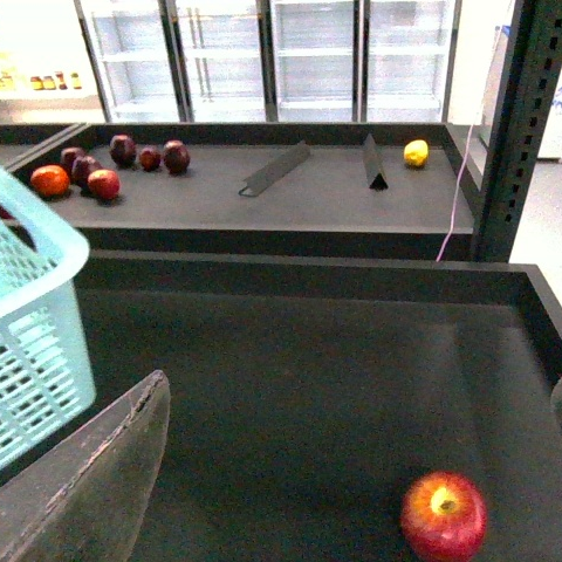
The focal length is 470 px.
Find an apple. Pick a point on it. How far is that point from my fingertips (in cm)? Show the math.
Where the fingertips would meet: at (358, 391), depth ≈ 10.0 cm
Apple: at (443, 515), depth ≈ 41.8 cm
Forward = object depth - fingertip depth = 41.8 - 10.0 = 31.8 cm
Right of the fingertips ≈ 10.1 cm
Down from the fingertips ≈ 18.4 cm
Total distance = √(forward² + right² + down²) = √(31.8² + 10.1² + 18.4²) = 38.1 cm
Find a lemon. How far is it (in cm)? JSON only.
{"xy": [417, 151], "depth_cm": 132.0}
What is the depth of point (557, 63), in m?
0.601
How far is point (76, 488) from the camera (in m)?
0.067
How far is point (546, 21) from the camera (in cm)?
57.4
